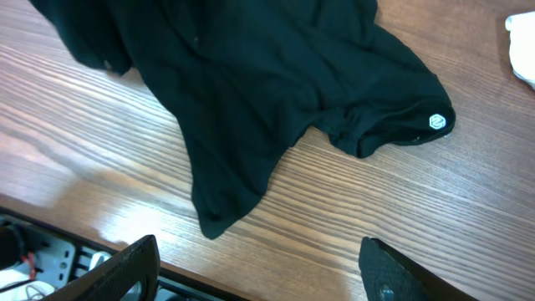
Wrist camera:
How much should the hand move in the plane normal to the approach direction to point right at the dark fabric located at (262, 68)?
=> left by 0.004 m, then up by 0.026 m
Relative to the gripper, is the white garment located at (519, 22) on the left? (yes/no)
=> no
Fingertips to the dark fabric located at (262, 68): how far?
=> about 0.261 m
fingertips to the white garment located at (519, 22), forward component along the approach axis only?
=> about 0.276 m
